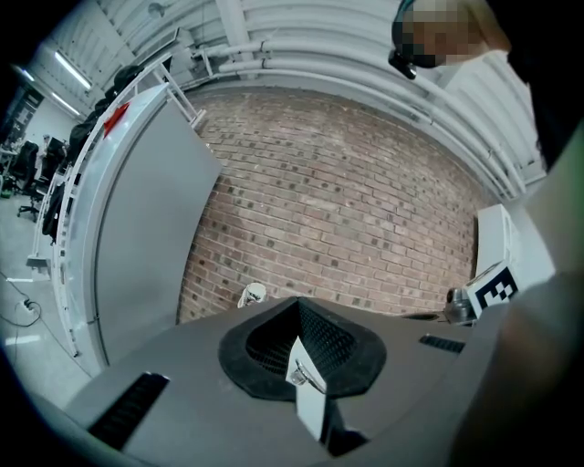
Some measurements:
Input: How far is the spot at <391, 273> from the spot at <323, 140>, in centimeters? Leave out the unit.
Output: 92
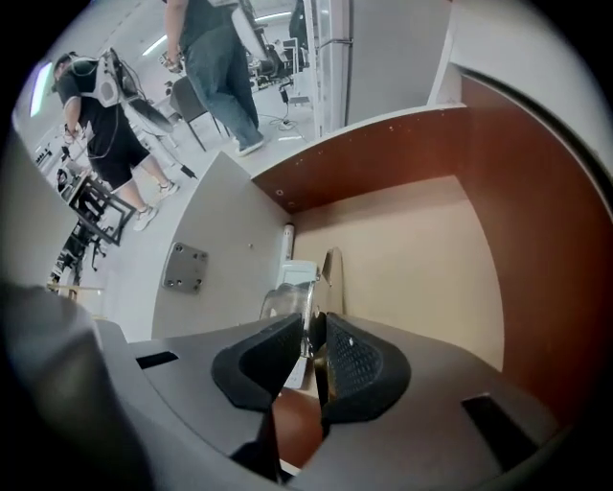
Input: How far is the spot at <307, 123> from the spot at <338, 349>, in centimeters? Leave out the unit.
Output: 173
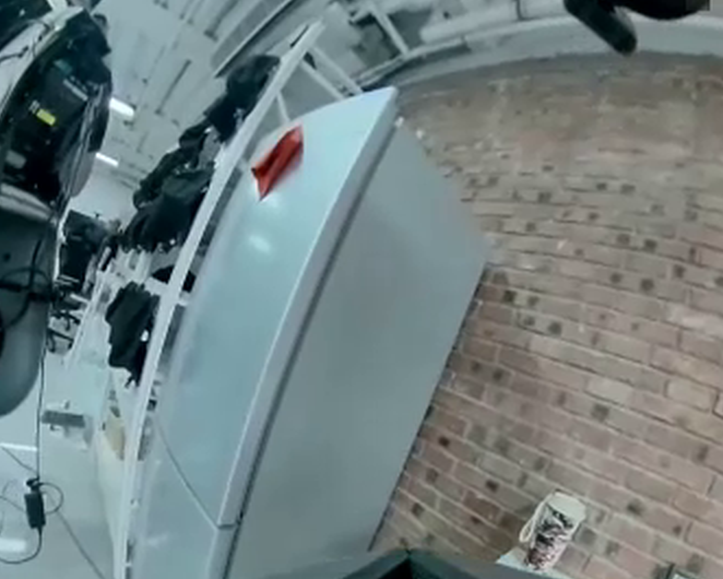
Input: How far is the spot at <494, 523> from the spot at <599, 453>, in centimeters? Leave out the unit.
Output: 32
